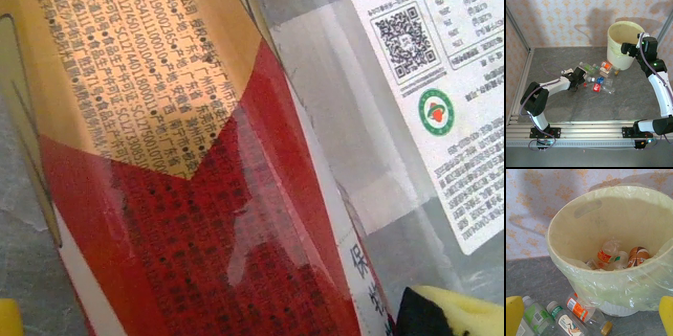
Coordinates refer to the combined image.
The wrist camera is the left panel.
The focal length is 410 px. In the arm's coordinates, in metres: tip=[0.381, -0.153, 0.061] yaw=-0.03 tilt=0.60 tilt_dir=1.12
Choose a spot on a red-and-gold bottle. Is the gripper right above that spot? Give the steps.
Red-and-gold bottle: pixel (175, 166)
Where the gripper would land: (207, 309)
Error right in the image: about -0.010 m
Error up in the image: about 0.032 m
Image right, in the arm's axes = (cos(yaw), sin(yaw)) = (cos(-0.03), sin(-0.03)) = (1.000, -0.030)
Image up, in the arm's axes = (-sin(yaw), cos(yaw)) = (0.030, 1.000)
Move = error right * image right + error up * image up = -0.010 * (1.000, -0.030) + 0.032 * (0.030, 1.000) = (-0.009, 0.032) m
New position = tip + move = (0.381, -0.153) + (-0.009, 0.032) = (0.372, -0.121) m
Length of the move = sqrt((-0.009)^2 + 0.032^2) = 0.033 m
Lined up (within 0.02 m)? 0.033 >= 0.02, so no
